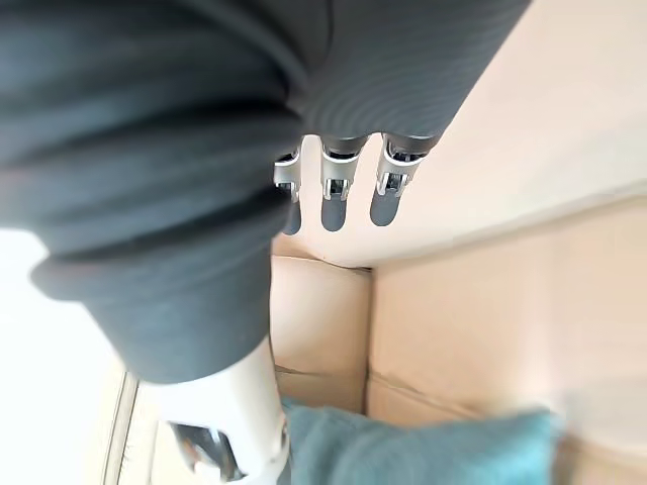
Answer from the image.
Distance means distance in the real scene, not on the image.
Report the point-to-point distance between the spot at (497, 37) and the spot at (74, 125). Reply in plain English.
That's roughly 80 millimetres.
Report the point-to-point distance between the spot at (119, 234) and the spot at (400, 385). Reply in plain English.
That's roughly 658 millimetres.
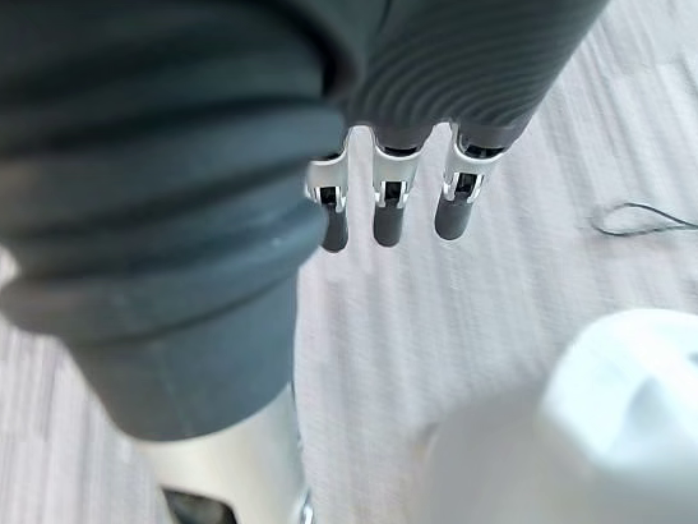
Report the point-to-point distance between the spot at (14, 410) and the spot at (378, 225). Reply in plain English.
That's roughly 1114 millimetres.
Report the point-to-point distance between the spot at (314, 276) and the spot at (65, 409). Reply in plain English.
That's roughly 635 millimetres.
